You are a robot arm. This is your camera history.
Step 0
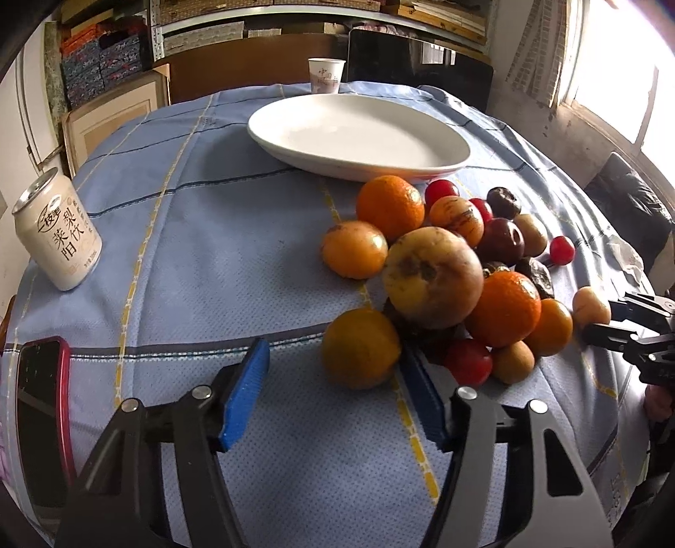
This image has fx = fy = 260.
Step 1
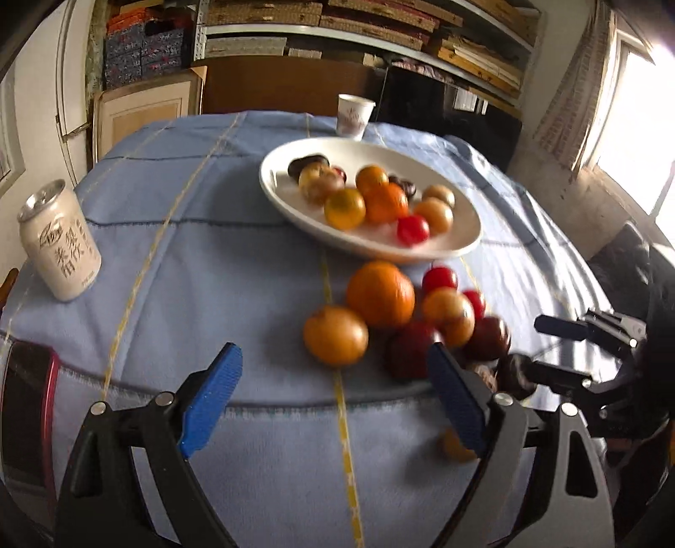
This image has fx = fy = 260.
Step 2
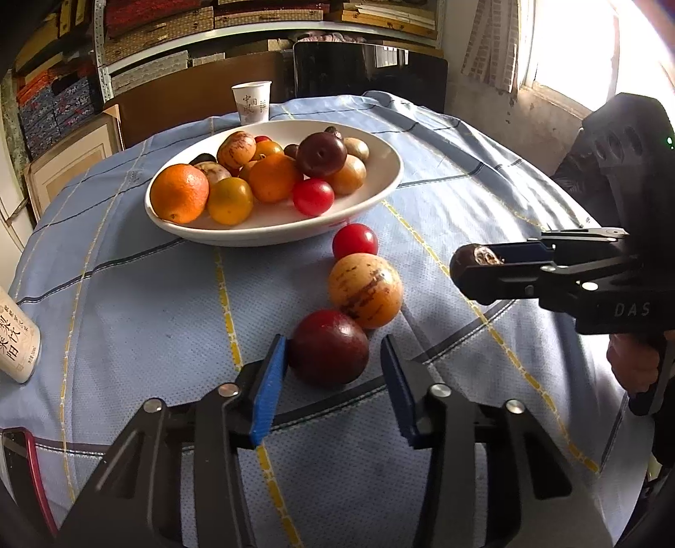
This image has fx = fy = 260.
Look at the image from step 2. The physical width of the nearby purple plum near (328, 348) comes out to 3.8 centimetres.
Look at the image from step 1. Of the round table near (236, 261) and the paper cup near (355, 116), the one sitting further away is the paper cup.
